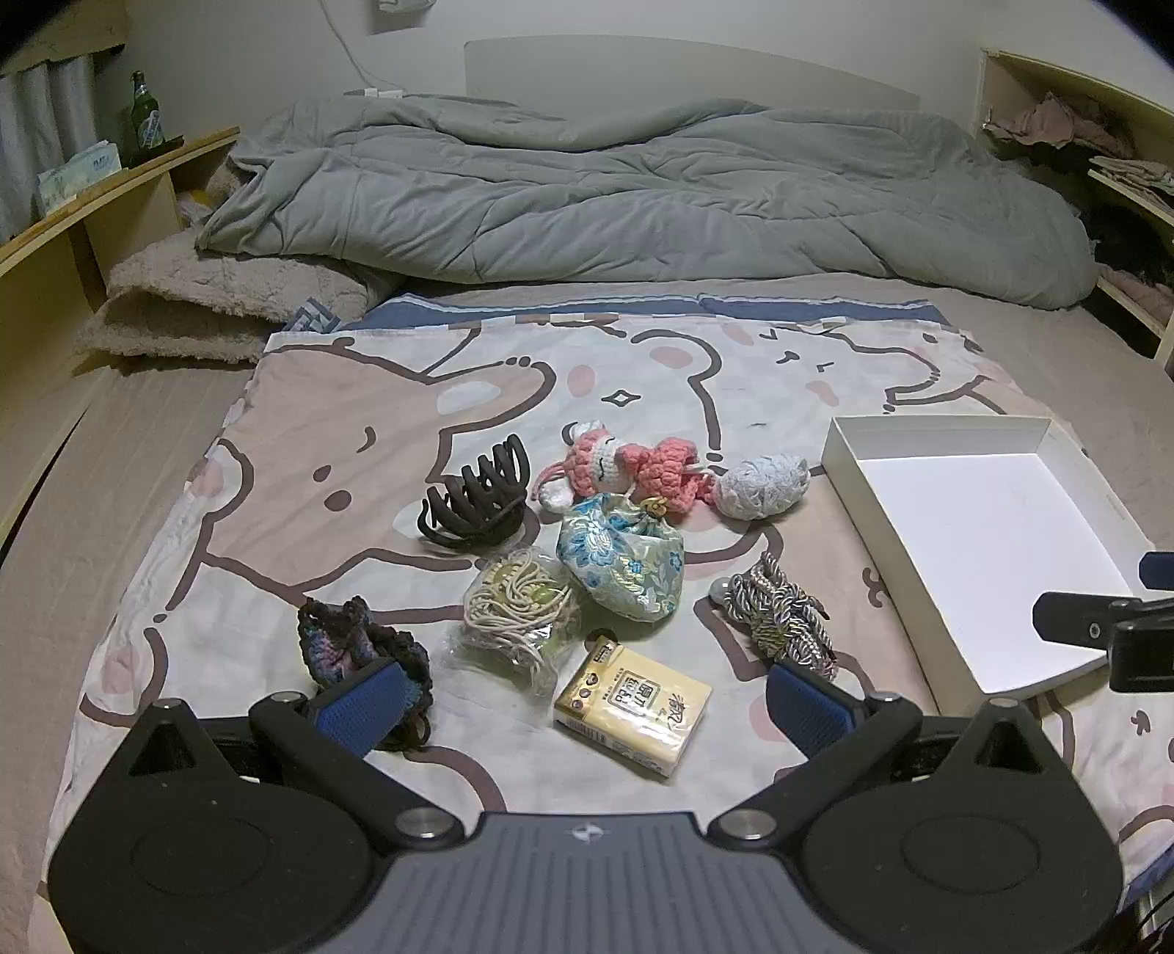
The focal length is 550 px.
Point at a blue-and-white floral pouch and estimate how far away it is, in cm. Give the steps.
Location: (617, 548)
Edges: (579, 503), (675, 607)
Span in the image = sqrt((675 - 579)^2 + (607 - 503)^2) = 142 px
Actual span ≈ 9.0 cm
Depth = focal length * actual span / span in the image = 550 * 9.0 / 142 = 34.9 cm
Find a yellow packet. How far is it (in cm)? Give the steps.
Location: (629, 704)
Edges: (574, 675), (690, 733)
Span in the image = sqrt((690 - 574)^2 + (733 - 675)^2) = 130 px
Actual span ≈ 7.2 cm
Depth = focal length * actual span / span in the image = 550 * 7.2 / 130 = 30.5 cm
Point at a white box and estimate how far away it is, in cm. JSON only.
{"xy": [976, 514], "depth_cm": 40.9}
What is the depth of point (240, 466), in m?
0.444
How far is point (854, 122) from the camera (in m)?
0.832
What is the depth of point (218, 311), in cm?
56.7
